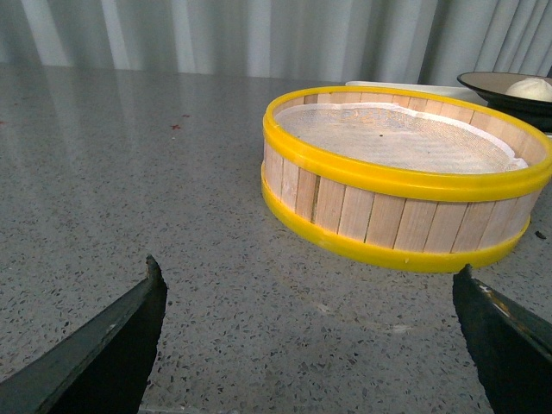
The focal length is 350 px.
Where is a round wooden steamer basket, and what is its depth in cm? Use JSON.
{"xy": [378, 215], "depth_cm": 20.5}
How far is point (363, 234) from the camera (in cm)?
21.5
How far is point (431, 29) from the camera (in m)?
0.68
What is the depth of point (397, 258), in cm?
21.4
